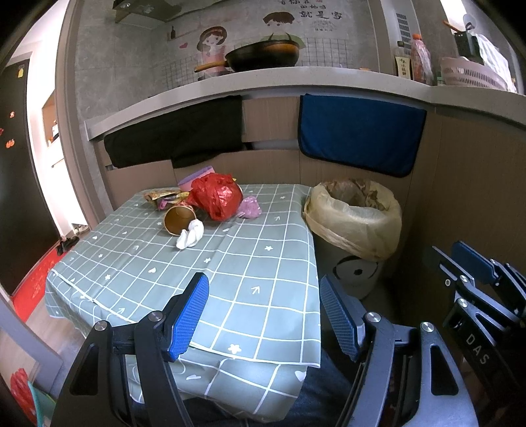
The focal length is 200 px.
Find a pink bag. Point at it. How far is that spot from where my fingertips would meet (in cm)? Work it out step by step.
Where the fingertips would meet: at (263, 273), depth ~ 13.1 cm
Pink bag: at (250, 208), depth ~ 43.5 cm
Ahead = object depth - fingertip depth = 43.5 - 13.1 = 30.4 cm
Right of the fingertips ~ -3.0 cm
Down from the fingertips ~ -6.3 cm
Total distance = sqrt(ahead**2 + right**2 + down**2) = sqrt(30.4**2 + (-3.0)**2 + (-6.3)**2) = 31.2 cm
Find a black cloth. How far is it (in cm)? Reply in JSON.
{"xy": [178, 135], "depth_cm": 57.2}
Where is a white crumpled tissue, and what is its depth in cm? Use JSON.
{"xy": [191, 233], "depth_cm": 37.0}
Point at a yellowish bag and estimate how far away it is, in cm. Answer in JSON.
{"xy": [355, 213], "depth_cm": 38.1}
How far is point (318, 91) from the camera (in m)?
0.454
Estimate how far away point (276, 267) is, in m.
0.310
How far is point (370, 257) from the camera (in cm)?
39.7
